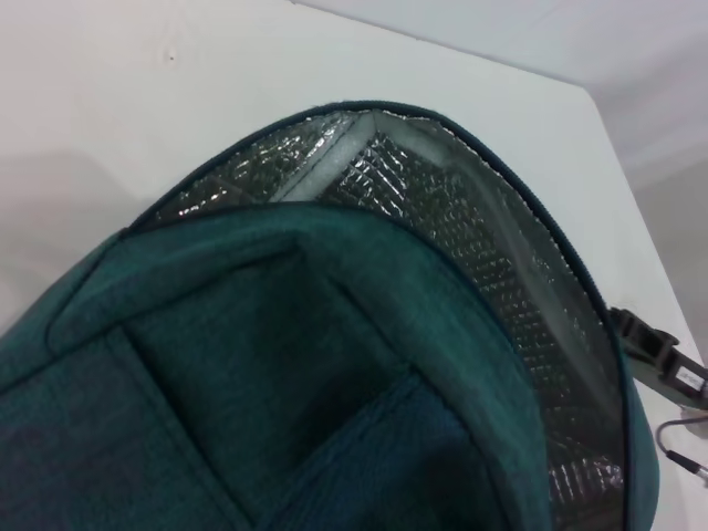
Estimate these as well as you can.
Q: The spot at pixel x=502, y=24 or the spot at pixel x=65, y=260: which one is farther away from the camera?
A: The spot at pixel x=502, y=24 is further.
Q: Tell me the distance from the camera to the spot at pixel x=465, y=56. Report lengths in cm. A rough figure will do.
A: 66 cm from the camera.
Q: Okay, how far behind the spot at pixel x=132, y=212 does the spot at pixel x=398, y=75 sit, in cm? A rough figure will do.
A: About 22 cm.
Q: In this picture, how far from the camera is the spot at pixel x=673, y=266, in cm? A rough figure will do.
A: Estimated at 146 cm.
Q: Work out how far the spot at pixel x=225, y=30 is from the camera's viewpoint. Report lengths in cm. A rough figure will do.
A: 43 cm from the camera.
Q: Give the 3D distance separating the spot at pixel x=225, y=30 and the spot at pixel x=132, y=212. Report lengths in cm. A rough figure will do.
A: Estimated: 16 cm.
